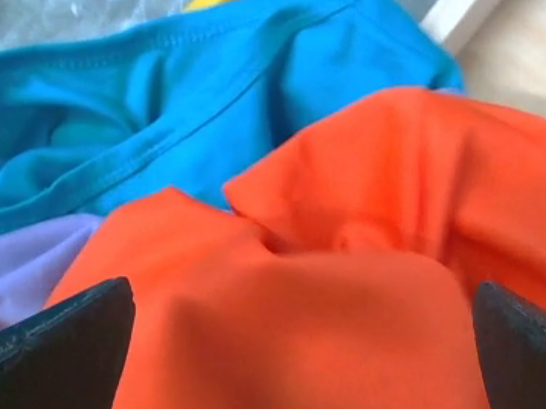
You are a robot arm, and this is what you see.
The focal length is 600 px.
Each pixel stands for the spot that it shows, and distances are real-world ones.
**how far away is pixel (525, 70) from pixel (32, 246)**
0.244m

**depth check: pixel (525, 70) vs pixel (57, 319), which is farther**
Pixel (525, 70)

**How far does pixel (351, 26) lie from the point of view of this shot?**
0.243m

**I want to know how far pixel (317, 159) is from the camera.**
0.209m

**From where this photo was taken, how far away is pixel (346, 116)?**
0.208m

